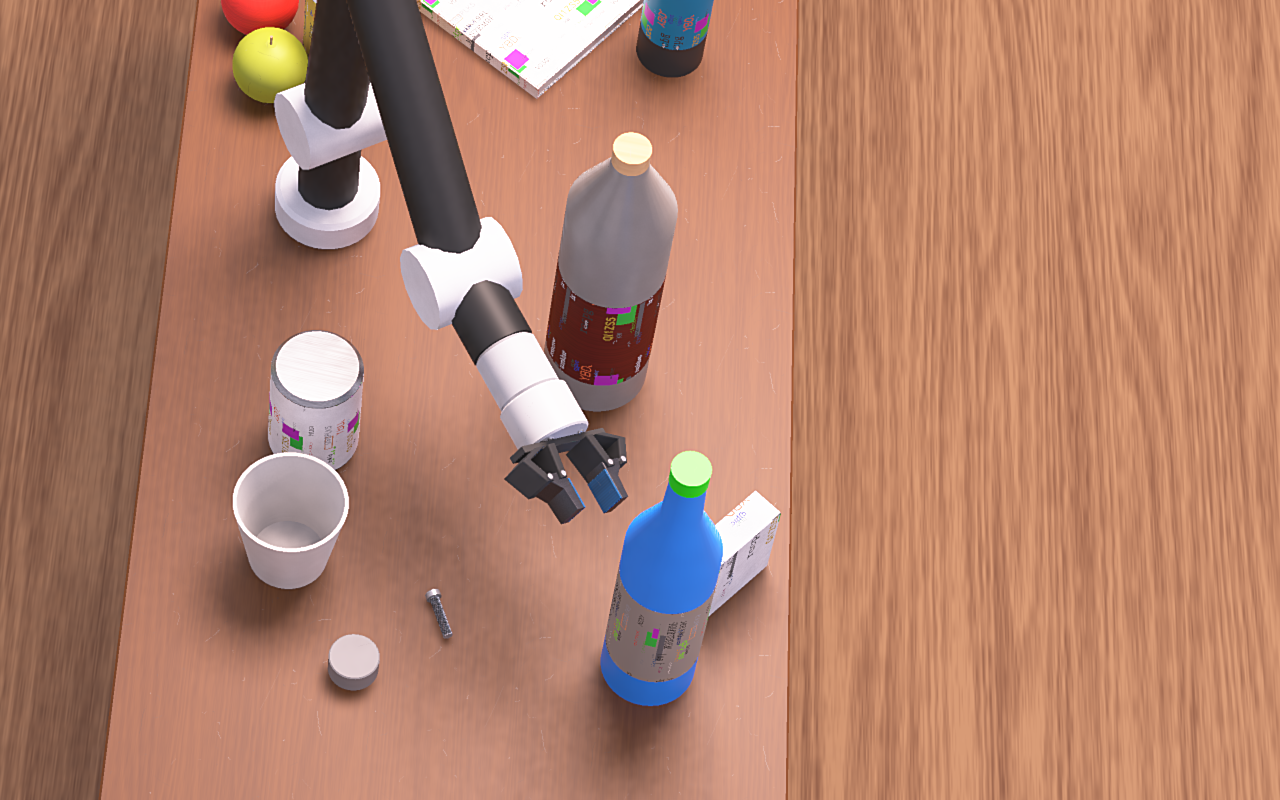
Question: How far into the scene is the can at (316,397), counting from the camera (m)?
Answer: 2.99 meters

Question: The spot at (1188,423) or the spot at (246,239): which one is farther away from the camera?
Answer: the spot at (1188,423)

Question: Give me the direct distance from the can at (316,397) to the bottle at (664,590). (in m)
Answer: 0.34 meters

Question: Checking: how far is the cylinder at (353,662) from my camera right now (m)?
Answer: 2.96 meters

Question: With the bottle at (664,590) as zero, what's the depth of the spot at (803,622) (m)?
Answer: 1.18 meters

Question: camera to the cup at (289,517) distance pls
(in m)
Answer: 3.04 meters

Question: Could you estimate how far the spot at (611,641) is from the camera (m)?
Answer: 2.95 meters

Question: Can you tell if the spot at (303,62) is closer to the camera than the spot at (906,380)?
Answer: yes

